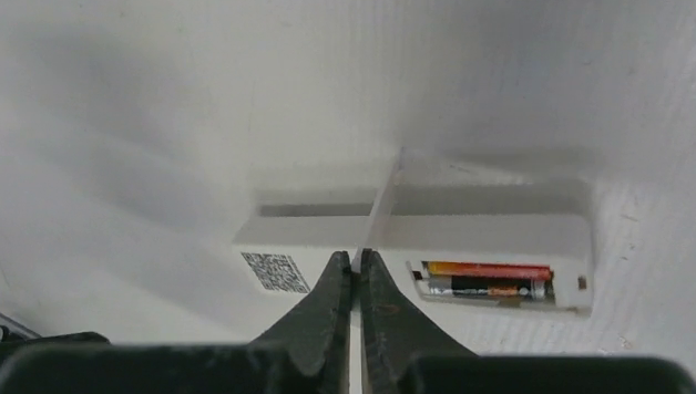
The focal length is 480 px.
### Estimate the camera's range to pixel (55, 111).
28.4 cm.

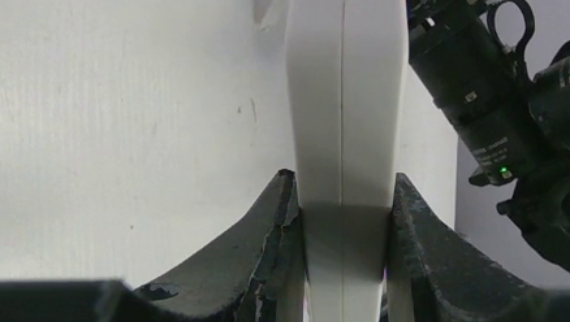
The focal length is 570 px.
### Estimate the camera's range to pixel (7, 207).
28.4 cm.

